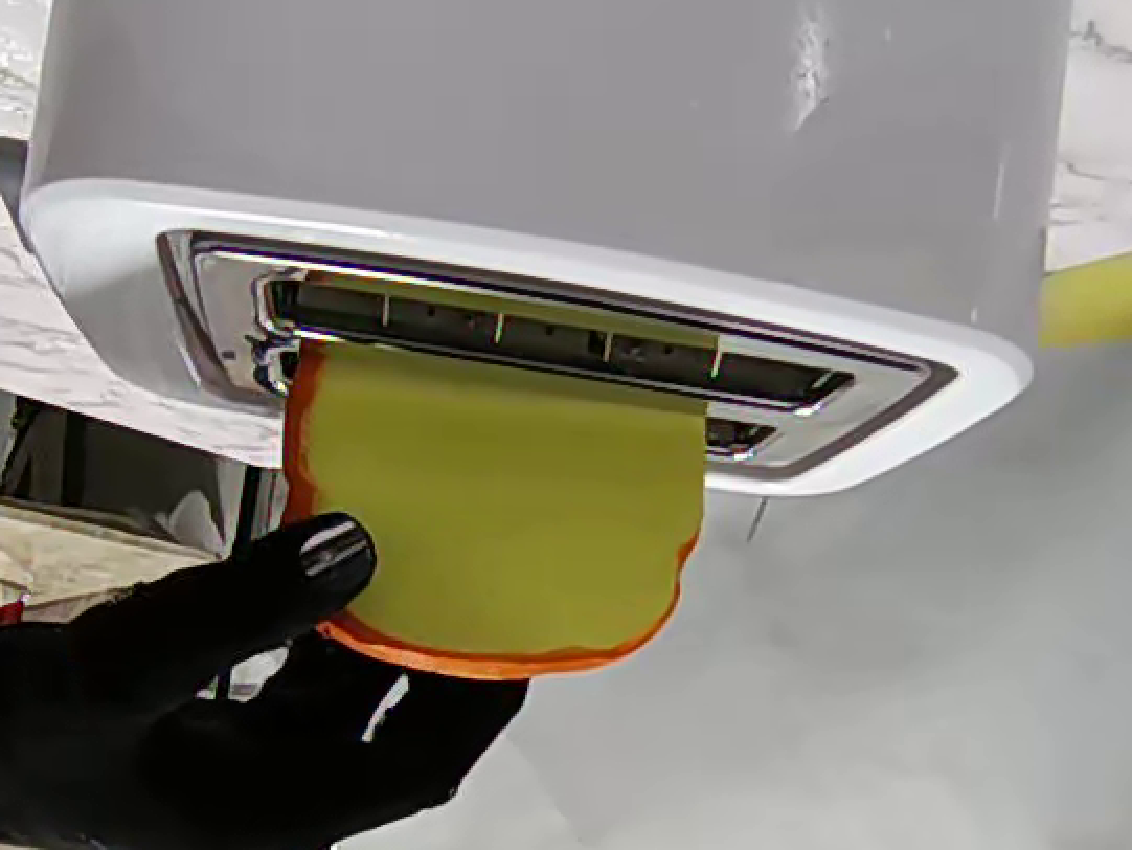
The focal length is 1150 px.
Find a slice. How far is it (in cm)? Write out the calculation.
Location: (515, 478)
Edge pixels: (289, 491), (686, 553)
Apparent span = √((686 − 289)² + (553 − 491)²) = 402 px
Physical span ≈ 9.6 cm
Distance from the camera = focal length × physical span ÷ apparent span = 1150 × 9.6 ÷ 402 = 27.5 cm
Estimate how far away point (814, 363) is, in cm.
25.0
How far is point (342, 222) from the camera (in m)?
0.21
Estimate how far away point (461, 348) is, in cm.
26.6
